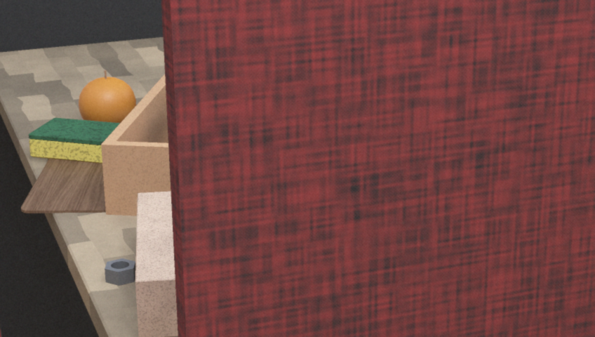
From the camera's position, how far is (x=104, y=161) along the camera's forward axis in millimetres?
1252

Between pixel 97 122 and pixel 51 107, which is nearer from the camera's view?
pixel 97 122

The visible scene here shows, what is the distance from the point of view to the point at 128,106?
149.4 cm

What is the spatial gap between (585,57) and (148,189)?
0.625 metres

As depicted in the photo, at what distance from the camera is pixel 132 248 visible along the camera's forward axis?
3.901 feet

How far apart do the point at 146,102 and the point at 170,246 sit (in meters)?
0.351

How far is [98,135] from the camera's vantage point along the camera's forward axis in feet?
4.636

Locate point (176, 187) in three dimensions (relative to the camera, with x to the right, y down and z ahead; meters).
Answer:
(-0.065, 0.010, 0.669)

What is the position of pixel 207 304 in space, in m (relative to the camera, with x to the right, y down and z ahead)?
(-0.050, 0.075, 0.690)

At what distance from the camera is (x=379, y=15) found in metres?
0.670

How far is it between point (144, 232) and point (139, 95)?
23.55 inches

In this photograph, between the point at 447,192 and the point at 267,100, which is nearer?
the point at 267,100

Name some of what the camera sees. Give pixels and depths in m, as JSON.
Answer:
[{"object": "sponge", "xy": [70, 140], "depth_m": 1.408}]

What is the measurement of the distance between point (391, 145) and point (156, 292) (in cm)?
36.6

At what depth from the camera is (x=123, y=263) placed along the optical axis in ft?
3.706

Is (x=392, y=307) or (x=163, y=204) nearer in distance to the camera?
(x=392, y=307)

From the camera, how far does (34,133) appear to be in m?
1.425

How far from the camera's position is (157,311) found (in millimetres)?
1010
